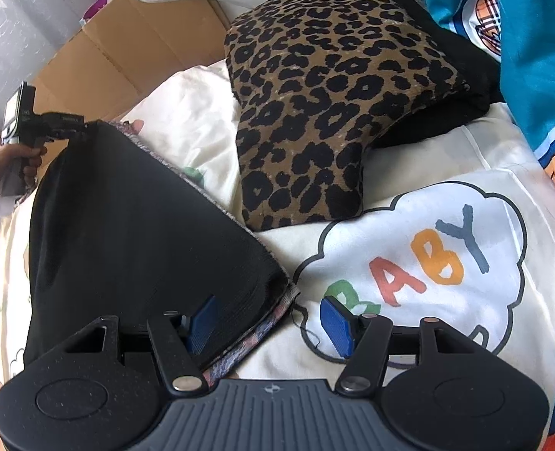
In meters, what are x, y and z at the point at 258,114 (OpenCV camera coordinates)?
(-0.015, -0.091, 0.223)

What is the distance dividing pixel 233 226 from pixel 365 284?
106mm

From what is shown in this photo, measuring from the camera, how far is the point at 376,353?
68 millimetres

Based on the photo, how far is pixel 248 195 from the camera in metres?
0.22

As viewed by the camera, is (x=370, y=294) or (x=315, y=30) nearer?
(x=370, y=294)

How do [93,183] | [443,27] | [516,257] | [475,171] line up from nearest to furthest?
1. [516,257]
2. [475,171]
3. [443,27]
4. [93,183]

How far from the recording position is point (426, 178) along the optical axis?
0.20 metres

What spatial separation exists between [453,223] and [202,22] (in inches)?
17.52

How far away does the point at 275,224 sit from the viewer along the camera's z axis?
0.21 meters

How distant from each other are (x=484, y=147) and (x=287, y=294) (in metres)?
0.20

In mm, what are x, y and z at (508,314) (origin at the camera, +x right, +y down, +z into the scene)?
(145, 54, 129)

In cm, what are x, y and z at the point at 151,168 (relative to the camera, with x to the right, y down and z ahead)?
(-13.8, -6.4, 29.0)

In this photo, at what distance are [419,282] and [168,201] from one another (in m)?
0.23

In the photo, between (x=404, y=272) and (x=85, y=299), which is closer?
(x=404, y=272)

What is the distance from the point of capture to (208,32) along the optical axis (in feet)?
1.25

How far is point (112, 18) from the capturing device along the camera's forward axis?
32.6cm

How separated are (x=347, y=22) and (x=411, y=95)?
4.35 inches

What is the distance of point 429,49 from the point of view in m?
0.18

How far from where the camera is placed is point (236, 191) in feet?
0.81

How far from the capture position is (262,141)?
0.22 meters

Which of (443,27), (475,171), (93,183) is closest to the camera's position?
(475,171)

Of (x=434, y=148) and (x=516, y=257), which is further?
(x=434, y=148)
